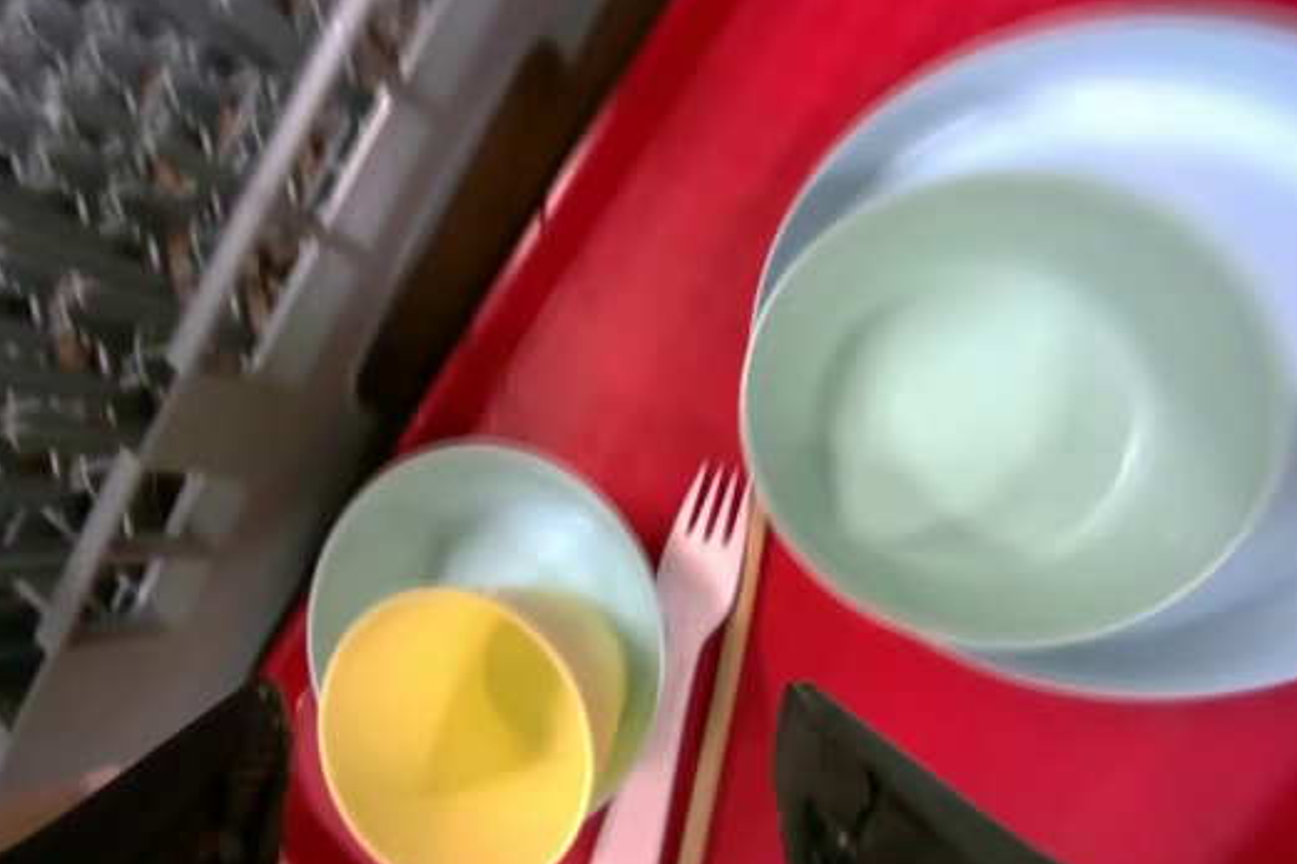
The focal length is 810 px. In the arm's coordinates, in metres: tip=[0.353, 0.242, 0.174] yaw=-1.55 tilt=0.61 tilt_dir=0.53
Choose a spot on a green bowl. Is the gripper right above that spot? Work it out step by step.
Green bowl: pixel (1021, 399)
Spot straight below the gripper: (707, 582)
Offset right in the image ≈ 0.092 m
Offset up in the image ≈ 0.057 m
Image right, in the arm's axes = (cos(yaw), sin(yaw)) = (cos(-1.55), sin(-1.55)) = (0.021, -1.000)
Image up, in the arm's axes = (-sin(yaw), cos(yaw)) = (1.000, 0.021)
Move = offset right * image right + offset up * image up = 0.092 * (0.021, -1.000) + 0.057 * (1.000, 0.021) = (0.059, -0.091) m
Goal = tip + move = (0.353, 0.242) + (0.059, -0.091) = (0.412, 0.151) m
Length of the move = sqrt(0.059^2 + (-0.091)^2) = 0.108 m
Lined up (within 0.02 m)? 0.108 >= 0.02, so no
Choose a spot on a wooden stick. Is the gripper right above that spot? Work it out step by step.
Wooden stick: pixel (733, 646)
Spot straight below the gripper: (707, 582)
Offset right in the image ≈ 0.008 m
Offset up in the image ≈ -0.020 m
Image right, in the arm's axes = (cos(yaw), sin(yaw)) = (cos(-1.55), sin(-1.55)) = (0.021, -1.000)
Image up, in the arm's axes = (-sin(yaw), cos(yaw)) = (1.000, 0.021)
Move = offset right * image right + offset up * image up = 0.008 * (0.021, -1.000) + (-0.020) * (1.000, 0.021) = (-0.020, -0.008) m
Goal = tip + move = (0.353, 0.242) + (-0.020, -0.008) = (0.333, 0.234) m
Length of the move = sqrt((-0.020)^2 + (-0.008)^2) = 0.022 m
Lined up (within 0.02 m)? 0.022 >= 0.02, so no
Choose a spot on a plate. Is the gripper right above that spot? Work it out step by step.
Plate: pixel (1166, 103)
Spot straight below the gripper: (707, 582)
Offset right in the image ≈ 0.130 m
Offset up in the image ≈ 0.137 m
Image right, in the arm's axes = (cos(yaw), sin(yaw)) = (cos(-1.55), sin(-1.55)) = (0.021, -1.000)
Image up, in the arm's axes = (-sin(yaw), cos(yaw)) = (1.000, 0.021)
Move = offset right * image right + offset up * image up = 0.130 * (0.021, -1.000) + 0.137 * (1.000, 0.021) = (0.140, -0.127) m
Goal = tip + move = (0.353, 0.242) + (0.140, -0.127) = (0.493, 0.115) m
Length of the move = sqrt(0.140^2 + (-0.127)^2) = 0.189 m
Lined up (within 0.02 m)? 0.189 >= 0.02, so no
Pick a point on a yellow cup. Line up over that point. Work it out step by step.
Yellow cup: pixel (474, 685)
Spot straight below the gripper: (707, 582)
Offset right in the image ≈ -0.062 m
Offset up in the image ≈ -0.028 m
Image right, in the arm's axes = (cos(yaw), sin(yaw)) = (cos(-1.55), sin(-1.55)) = (0.021, -1.000)
Image up, in the arm's axes = (-sin(yaw), cos(yaw)) = (1.000, 0.021)
Move = offset right * image right + offset up * image up = -0.062 * (0.021, -1.000) + (-0.028) * (1.000, 0.021) = (-0.029, 0.061) m
Goal = tip + move = (0.353, 0.242) + (-0.029, 0.061) = (0.324, 0.303) m
Length of the move = sqrt((-0.029)^2 + 0.061^2) = 0.068 m
Lined up to begin with (within 0.02 m)? 0.068 >= 0.02, so no
